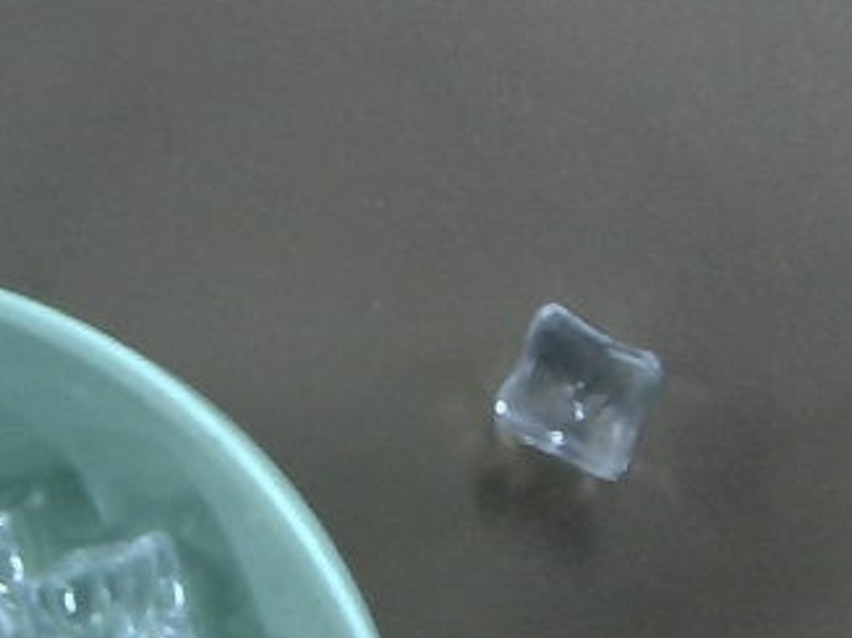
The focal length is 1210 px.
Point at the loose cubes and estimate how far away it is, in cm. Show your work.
Position in the image: (576, 388)
Opposite edges: (516, 366), (643, 421)
Size in the image = √((643 - 516)² + (421 - 366)²) = 138 px
Physical size ≈ 2.0 cm
Depth = focal length × physical size / size in the image = 1210 × 2.0 / 138 = 17.5 cm
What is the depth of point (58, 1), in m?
0.20
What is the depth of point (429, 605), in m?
0.18
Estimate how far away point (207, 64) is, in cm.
19.2
